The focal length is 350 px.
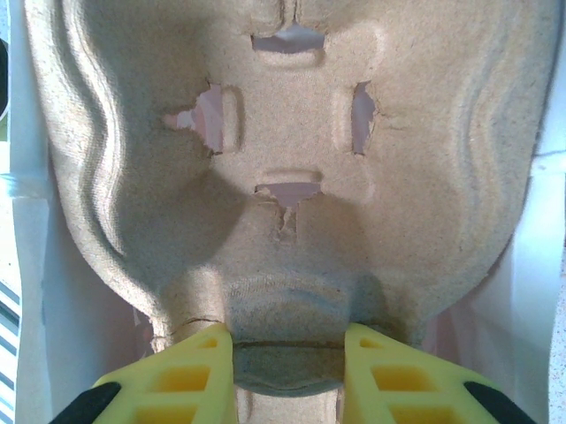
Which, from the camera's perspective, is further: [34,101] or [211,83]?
[211,83]

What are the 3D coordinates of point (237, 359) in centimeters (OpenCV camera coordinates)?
(-1.0, 3.1, 7.4)

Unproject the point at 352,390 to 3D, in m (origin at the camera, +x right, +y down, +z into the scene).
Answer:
(0.013, 0.033, 0.064)

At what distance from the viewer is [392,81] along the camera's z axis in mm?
90

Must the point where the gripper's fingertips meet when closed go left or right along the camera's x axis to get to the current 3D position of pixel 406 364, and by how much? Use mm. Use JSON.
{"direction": "right", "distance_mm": 23}

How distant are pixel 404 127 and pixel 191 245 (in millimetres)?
64

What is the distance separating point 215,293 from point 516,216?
7.2 cm

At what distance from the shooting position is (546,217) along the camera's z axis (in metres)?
0.07

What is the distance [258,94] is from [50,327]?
83 millimetres

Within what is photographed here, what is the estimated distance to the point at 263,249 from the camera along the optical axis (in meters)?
0.09

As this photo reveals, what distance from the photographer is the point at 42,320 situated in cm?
8.0

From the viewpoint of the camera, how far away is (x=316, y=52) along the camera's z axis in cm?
9.9

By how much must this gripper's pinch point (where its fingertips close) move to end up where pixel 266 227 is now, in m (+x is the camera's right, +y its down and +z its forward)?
(-0.006, -0.031, 0.007)

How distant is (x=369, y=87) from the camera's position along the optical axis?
0.10m

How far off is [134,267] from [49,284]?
0.02 meters

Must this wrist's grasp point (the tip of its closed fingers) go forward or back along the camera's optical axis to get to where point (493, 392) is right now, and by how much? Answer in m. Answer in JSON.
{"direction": "back", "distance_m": 0.034}

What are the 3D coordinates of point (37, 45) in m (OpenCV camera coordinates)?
(-0.047, -0.033, 0.066)

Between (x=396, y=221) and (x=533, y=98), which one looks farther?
(x=396, y=221)

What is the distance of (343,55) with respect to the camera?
9.7cm

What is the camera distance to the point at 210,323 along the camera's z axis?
0.09m

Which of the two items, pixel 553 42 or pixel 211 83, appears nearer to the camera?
pixel 553 42

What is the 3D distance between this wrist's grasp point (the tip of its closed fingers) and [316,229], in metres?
0.03

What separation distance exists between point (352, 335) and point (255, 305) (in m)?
0.02

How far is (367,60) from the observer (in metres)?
0.09

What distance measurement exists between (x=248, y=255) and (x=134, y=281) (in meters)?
0.03
